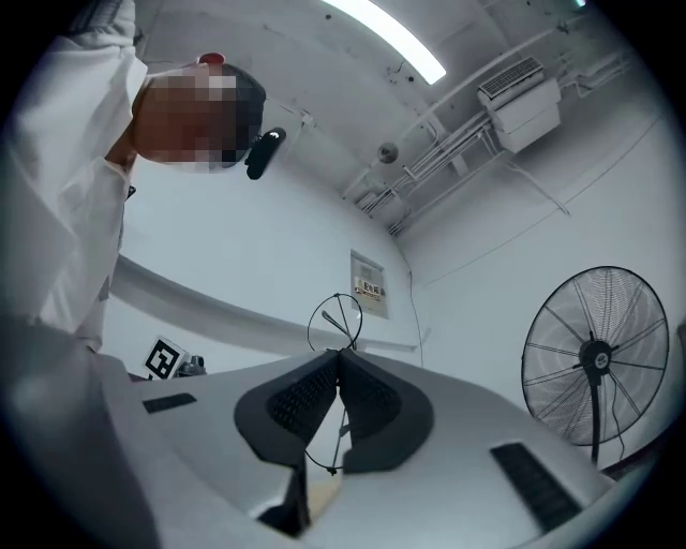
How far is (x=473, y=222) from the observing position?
4.825ft

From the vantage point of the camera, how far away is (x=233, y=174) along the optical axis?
37.45 inches

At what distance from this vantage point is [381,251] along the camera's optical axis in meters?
1.805

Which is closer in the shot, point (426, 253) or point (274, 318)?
point (274, 318)

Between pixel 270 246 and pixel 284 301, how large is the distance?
1.160 feet

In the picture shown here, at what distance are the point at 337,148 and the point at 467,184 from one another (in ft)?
5.388

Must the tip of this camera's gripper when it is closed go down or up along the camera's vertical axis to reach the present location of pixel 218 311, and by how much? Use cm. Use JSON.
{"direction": "down", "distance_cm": 15.5}

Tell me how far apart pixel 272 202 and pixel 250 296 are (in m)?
0.747

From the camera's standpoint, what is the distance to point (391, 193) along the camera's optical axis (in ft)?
6.051

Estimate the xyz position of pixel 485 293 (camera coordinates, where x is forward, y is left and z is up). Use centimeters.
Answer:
(118.7, -123.6, -19.8)

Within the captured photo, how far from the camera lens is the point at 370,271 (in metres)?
1.553

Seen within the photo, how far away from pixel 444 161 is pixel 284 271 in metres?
2.051

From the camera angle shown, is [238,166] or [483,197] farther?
[483,197]

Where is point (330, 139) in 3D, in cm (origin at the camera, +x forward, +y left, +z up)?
(137.5, 16.1, 132.7)

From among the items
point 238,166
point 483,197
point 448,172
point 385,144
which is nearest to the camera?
point 238,166

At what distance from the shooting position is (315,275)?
1041mm

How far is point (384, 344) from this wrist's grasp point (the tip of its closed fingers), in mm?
1250

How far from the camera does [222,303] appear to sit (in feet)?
2.129

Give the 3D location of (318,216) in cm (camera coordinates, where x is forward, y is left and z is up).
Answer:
(137.0, 24.3, 48.4)

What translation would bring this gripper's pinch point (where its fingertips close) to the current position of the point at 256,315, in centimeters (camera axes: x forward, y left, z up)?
(63.9, 44.8, -17.3)

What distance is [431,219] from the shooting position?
76.64 inches

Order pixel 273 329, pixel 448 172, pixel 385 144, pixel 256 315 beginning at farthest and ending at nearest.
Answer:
pixel 448 172 → pixel 385 144 → pixel 273 329 → pixel 256 315

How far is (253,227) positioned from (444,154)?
2.043 metres

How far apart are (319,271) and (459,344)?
4.455 ft

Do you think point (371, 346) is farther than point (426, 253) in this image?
No

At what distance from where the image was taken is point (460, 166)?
1572 millimetres

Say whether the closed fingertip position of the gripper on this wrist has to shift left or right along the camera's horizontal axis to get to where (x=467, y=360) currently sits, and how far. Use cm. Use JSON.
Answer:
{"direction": "right", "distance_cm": 104.0}
